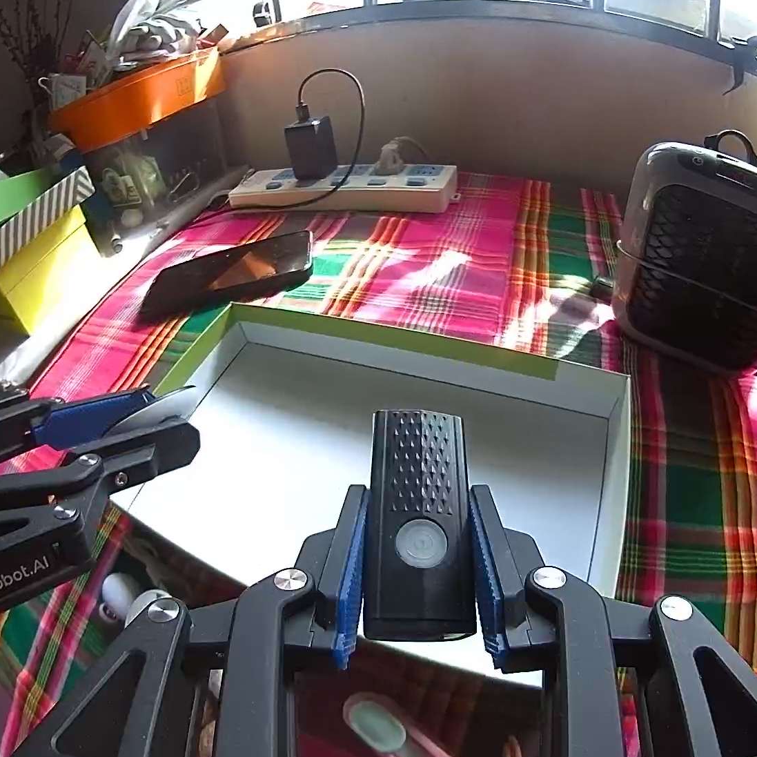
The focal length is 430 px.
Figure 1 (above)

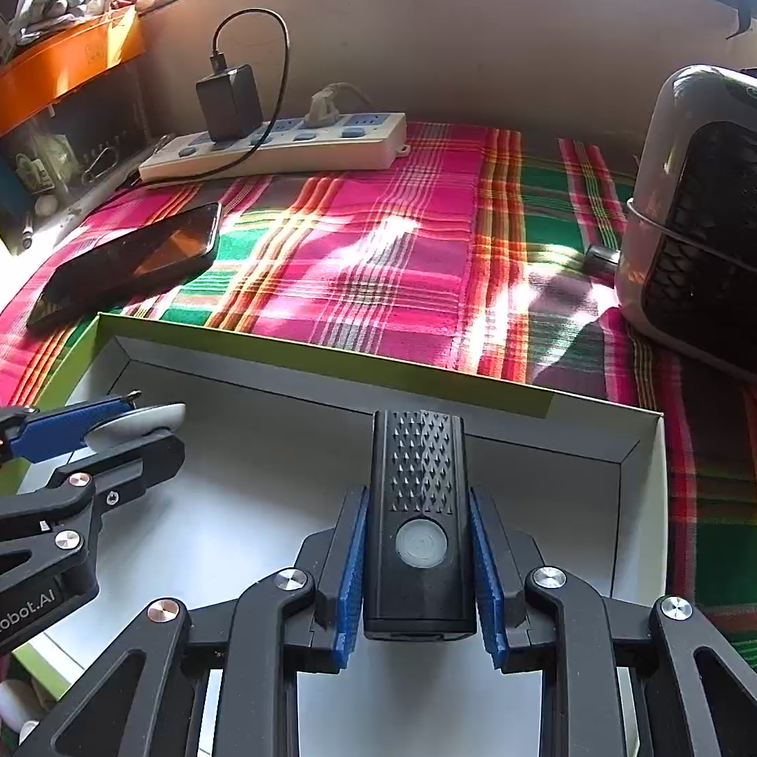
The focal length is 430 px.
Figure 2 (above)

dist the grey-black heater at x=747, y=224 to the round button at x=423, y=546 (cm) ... 15.8
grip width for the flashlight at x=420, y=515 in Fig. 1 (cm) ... 2.6
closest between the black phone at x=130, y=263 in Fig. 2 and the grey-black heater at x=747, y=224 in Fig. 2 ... grey-black heater
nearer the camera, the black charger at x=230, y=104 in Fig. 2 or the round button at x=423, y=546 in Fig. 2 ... round button
